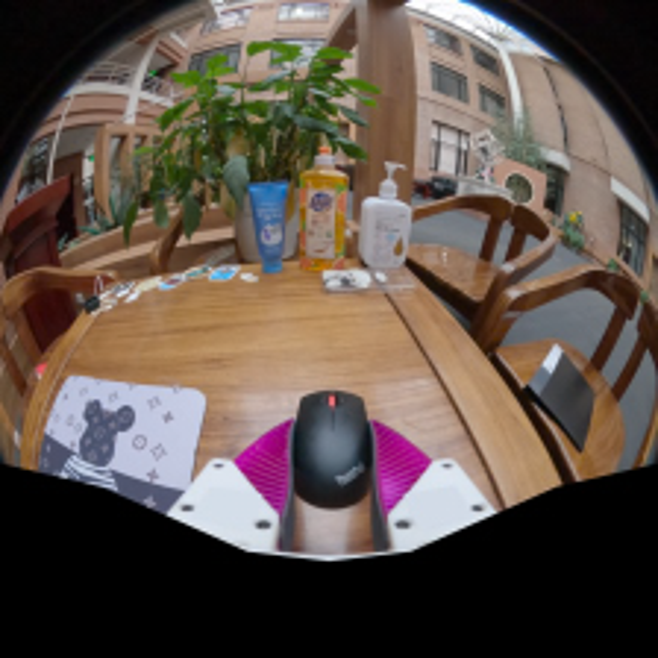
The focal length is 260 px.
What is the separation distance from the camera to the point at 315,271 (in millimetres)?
452

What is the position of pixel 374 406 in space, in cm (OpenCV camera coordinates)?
(4.1, 7.1, 22.3)

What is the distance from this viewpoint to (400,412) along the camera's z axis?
217 mm

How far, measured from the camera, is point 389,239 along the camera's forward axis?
0.432 m

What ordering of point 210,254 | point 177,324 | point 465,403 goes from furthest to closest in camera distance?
point 210,254, point 177,324, point 465,403

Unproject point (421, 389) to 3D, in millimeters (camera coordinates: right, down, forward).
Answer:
(92, 61, 240)

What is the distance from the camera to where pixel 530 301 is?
497 millimetres

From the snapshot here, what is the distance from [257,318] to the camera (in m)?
0.329

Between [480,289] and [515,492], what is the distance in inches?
32.14

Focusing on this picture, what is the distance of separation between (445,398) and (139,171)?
651.3cm

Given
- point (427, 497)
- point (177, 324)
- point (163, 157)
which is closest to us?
point (427, 497)

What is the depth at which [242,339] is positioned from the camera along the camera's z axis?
0.295m

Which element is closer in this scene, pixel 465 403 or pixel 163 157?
pixel 465 403

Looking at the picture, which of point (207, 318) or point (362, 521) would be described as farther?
point (207, 318)

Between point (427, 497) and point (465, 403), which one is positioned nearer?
point (427, 497)

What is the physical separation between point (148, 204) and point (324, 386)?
647.1 centimetres

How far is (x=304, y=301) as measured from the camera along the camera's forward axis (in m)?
0.370

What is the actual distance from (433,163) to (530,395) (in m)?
8.042

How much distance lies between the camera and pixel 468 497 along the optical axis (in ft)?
0.230

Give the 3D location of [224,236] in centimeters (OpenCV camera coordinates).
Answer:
(-62.2, -54.6, 137.2)

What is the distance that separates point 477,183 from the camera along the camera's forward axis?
4201mm

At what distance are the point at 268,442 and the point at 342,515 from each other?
0.082 meters

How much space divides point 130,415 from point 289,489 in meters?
0.207
